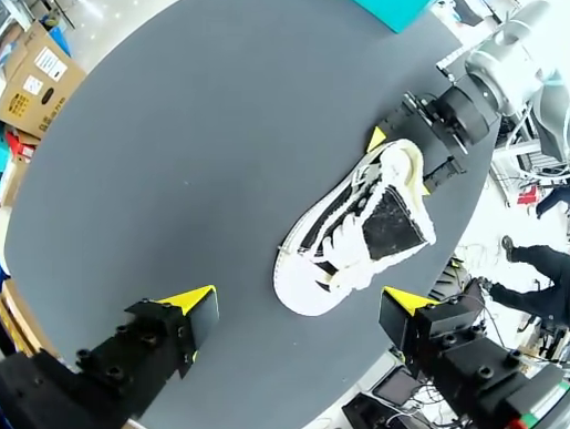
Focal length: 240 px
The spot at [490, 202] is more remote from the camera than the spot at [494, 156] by 247 millimeters.
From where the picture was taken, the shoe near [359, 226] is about 208 millimeters away.
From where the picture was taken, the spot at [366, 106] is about 311 millimeters away.
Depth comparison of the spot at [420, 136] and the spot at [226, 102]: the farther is the spot at [420, 136].
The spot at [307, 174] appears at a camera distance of 295 millimeters.
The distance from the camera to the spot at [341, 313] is 299 millimeters.
